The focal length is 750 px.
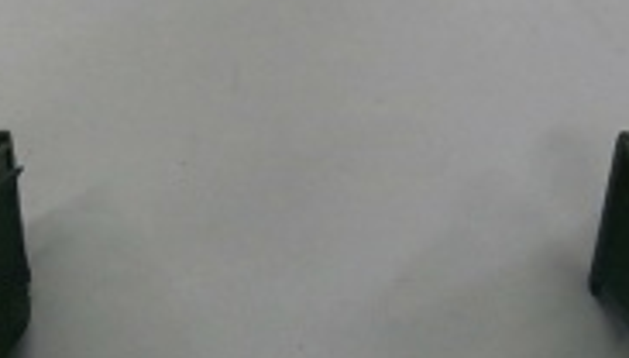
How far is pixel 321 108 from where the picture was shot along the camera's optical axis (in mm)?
118

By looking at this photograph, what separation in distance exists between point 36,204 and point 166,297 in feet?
0.080

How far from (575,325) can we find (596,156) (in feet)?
0.091

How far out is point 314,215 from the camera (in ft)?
0.361

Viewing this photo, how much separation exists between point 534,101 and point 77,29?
7.5 centimetres

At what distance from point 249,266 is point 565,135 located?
54 millimetres

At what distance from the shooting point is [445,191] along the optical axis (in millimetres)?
114

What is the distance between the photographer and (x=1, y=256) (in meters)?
0.083

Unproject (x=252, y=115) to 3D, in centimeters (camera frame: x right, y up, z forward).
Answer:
(-1.0, 1.0, 11.7)

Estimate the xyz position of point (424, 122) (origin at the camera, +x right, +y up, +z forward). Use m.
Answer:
(0.017, 0.009, 0.118)

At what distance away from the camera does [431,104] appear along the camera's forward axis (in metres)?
0.120

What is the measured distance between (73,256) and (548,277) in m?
0.068

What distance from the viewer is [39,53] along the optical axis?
119 mm

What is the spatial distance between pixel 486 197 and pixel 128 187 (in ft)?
0.175

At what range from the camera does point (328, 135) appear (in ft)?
0.381

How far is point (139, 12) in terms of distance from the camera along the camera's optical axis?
0.406ft

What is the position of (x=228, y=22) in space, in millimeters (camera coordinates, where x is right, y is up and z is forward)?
(-15, 26, 124)

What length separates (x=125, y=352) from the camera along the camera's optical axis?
9.9 centimetres
